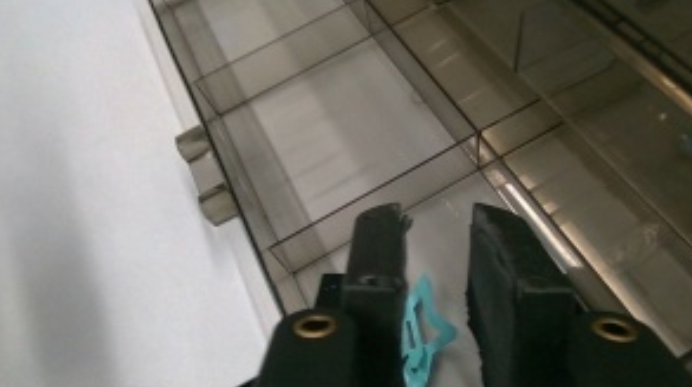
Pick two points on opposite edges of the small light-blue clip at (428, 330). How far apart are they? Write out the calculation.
True size: about 2.6 cm
Opposite edges: (428, 279), (428, 381)
Apparent size = 381 - 279 = 102 px
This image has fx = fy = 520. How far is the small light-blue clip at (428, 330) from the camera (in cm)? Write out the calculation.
Depth = focal length * true size / apparent size = 520 * 2.6 / 102 = 13.3 cm
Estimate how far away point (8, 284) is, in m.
0.16
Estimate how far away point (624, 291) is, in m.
0.13
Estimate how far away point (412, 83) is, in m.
0.18
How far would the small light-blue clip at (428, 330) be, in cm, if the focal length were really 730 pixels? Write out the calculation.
Depth = focal length * true size / apparent size = 730 * 2.6 / 102 = 18.6 cm
